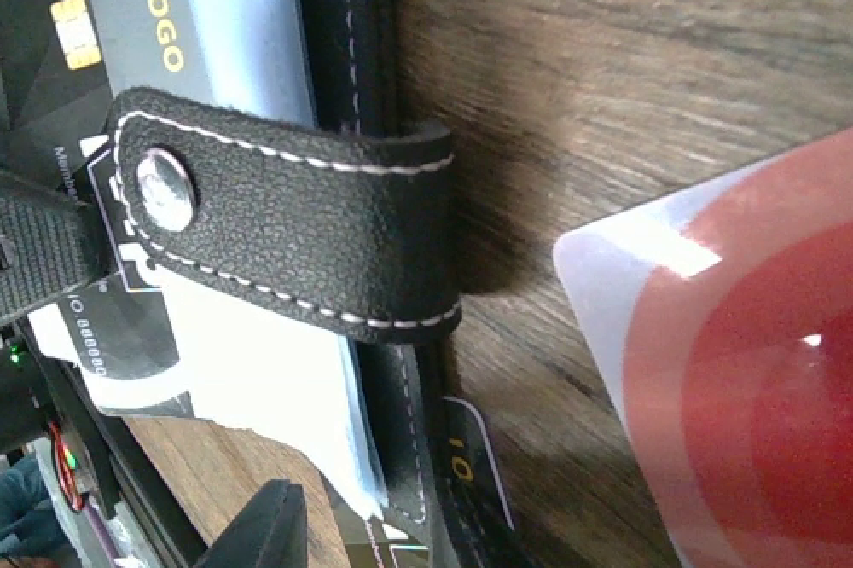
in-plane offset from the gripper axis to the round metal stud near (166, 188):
0.02 meters left, 0.05 meters up
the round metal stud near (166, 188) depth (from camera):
0.08 meters
